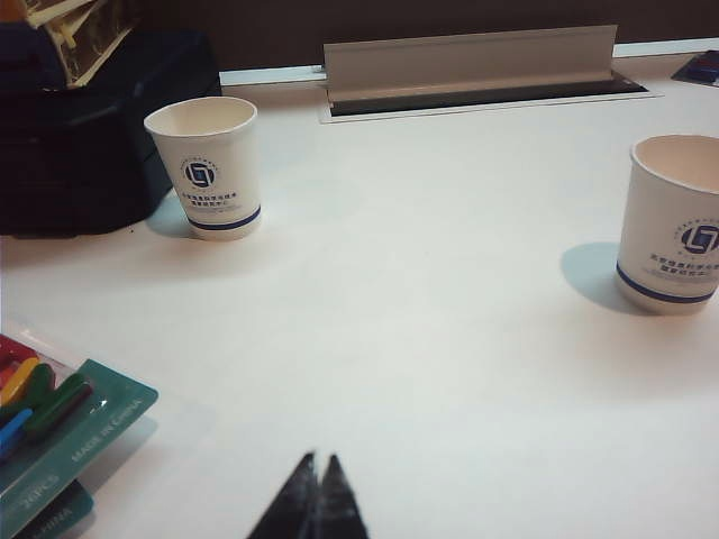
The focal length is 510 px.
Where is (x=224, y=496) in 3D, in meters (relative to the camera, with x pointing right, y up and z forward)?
(-0.062, -0.097, 0.220)

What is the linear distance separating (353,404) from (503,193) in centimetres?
24.2

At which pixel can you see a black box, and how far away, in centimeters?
(79, 147), 35.3 centimeters

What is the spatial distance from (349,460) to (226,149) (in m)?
0.211

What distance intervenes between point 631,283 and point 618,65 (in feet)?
1.657

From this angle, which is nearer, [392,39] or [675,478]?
[675,478]

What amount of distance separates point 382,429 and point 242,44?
0.555m

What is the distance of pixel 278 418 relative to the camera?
0.824ft

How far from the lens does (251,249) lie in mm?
370

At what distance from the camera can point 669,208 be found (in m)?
0.259

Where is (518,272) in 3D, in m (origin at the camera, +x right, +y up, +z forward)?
(0.098, -0.001, 0.336)

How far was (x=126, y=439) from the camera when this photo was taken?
9.63 inches

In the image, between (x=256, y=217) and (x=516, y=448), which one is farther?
(x=256, y=217)

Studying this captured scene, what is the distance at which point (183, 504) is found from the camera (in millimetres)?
218

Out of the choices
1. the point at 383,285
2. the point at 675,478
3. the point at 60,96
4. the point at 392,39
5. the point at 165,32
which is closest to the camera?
the point at 675,478

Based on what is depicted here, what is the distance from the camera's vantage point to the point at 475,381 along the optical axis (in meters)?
0.265

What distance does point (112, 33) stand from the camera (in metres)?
0.484

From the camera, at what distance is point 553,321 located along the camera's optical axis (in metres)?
0.298

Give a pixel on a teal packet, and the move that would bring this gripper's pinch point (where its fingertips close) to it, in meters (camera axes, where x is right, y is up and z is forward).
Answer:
(107, 417), offset (-0.104, -0.026, 0.127)
